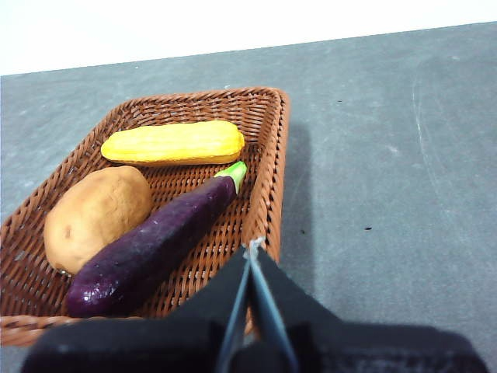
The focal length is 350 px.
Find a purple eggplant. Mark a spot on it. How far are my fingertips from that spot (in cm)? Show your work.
Where the fingertips would meet: at (254, 252), depth ~ 13.4 cm
Purple eggplant: at (114, 283), depth ~ 20.3 cm
Forward = object depth - fingertip depth = 20.3 - 13.4 = 6.9 cm
Right of the fingertips ~ -8.1 cm
Down from the fingertips ~ 3.1 cm
Straight-line distance = sqrt(forward**2 + right**2 + down**2) = sqrt(6.9**2 + (-8.1)**2 + 3.1**2) = 11.1 cm
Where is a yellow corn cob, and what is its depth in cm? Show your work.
Position in the image: (214, 141)
Opposite edges: (101, 146), (243, 141)
Apparent size = sqrt((243 - 101)**2 + (146 - 141)**2) = 142 px
True size ~ 13.3 cm
Distance from the camera = focal length * true size / apparent size = 350 * 13.3 / 142 = 32.8 cm
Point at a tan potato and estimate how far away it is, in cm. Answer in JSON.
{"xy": [109, 202], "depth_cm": 24.6}
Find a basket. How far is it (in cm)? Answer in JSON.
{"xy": [33, 287], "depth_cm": 23.8}
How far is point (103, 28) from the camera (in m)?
0.692
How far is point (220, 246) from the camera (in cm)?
27.1
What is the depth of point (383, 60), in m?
0.555
